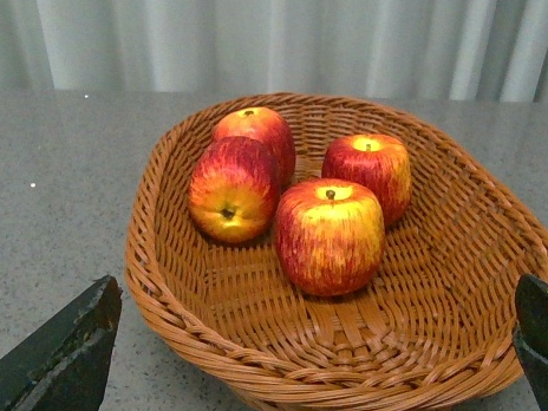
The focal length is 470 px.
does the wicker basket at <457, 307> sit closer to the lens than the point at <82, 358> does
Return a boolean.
false

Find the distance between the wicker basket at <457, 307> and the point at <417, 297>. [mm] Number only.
24

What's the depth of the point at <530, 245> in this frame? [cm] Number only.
26.3

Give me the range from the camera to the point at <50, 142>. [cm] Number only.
51.1

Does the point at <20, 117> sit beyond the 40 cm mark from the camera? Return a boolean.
true

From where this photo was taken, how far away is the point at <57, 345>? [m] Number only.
0.076

